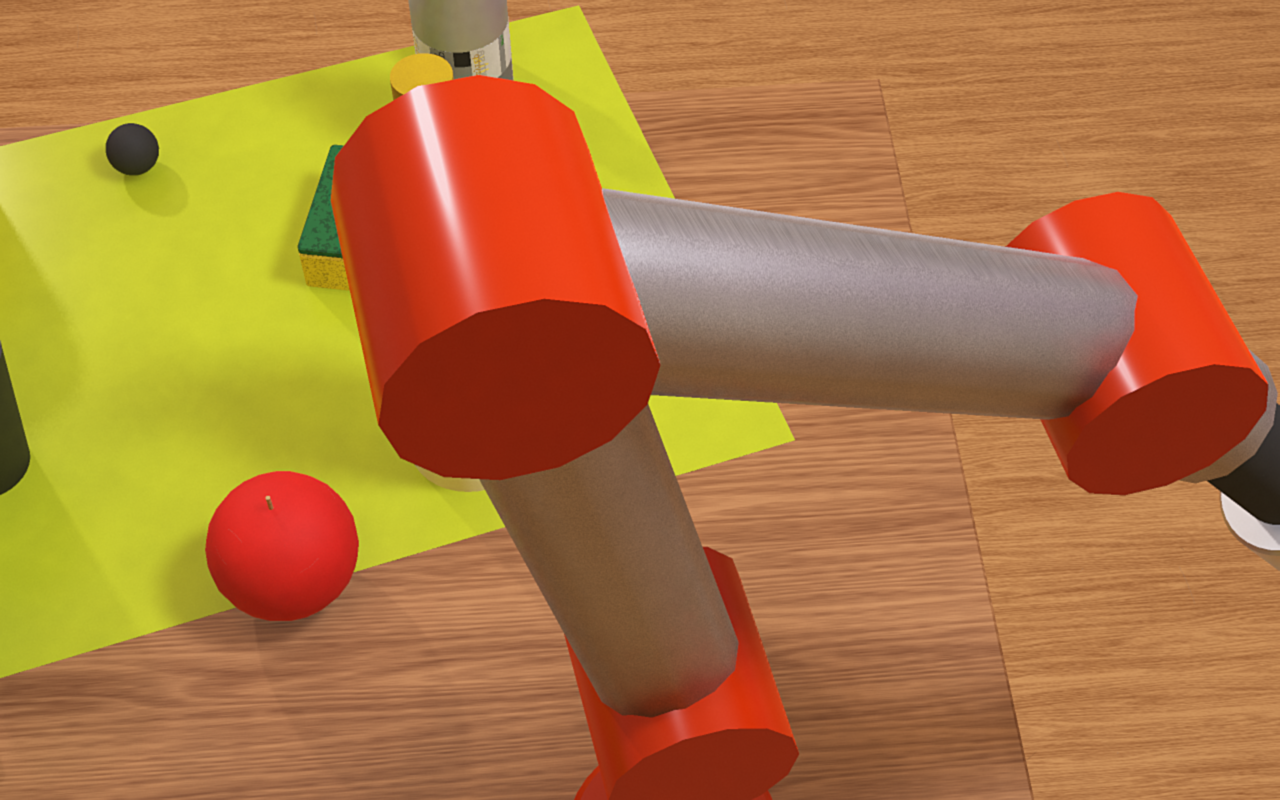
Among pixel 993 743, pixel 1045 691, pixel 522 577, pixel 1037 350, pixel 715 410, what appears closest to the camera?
pixel 1037 350

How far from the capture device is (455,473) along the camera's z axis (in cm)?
55.7

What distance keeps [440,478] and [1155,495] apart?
4.291ft

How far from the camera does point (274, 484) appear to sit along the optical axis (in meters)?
1.010

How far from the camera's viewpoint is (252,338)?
1.167m

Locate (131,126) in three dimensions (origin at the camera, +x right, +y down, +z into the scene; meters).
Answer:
(-0.340, -0.183, 1.231)

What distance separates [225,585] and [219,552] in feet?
0.062

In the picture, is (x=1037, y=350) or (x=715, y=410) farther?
(x=715, y=410)

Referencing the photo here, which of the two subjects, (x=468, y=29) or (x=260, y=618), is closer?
(x=260, y=618)

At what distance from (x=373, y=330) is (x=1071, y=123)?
2.156m

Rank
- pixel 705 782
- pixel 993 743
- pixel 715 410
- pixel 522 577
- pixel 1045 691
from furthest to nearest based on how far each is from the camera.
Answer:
pixel 1045 691 > pixel 715 410 > pixel 522 577 > pixel 993 743 > pixel 705 782

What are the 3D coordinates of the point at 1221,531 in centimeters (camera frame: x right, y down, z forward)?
(67.8, 15.3, 214.6)

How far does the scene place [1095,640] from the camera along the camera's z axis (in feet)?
6.763

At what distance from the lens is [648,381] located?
545 millimetres

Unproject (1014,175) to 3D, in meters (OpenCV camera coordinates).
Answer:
(0.505, -0.303, 2.485)

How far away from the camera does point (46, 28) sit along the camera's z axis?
2.669 metres

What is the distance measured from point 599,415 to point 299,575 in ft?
1.580

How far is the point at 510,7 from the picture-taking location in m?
2.690

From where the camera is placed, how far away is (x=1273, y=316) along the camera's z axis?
2337mm

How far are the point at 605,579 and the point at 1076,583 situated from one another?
5.065ft

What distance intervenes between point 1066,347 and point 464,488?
1.631 feet

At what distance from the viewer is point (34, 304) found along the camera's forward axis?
1.185 m

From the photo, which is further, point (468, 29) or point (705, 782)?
point (468, 29)
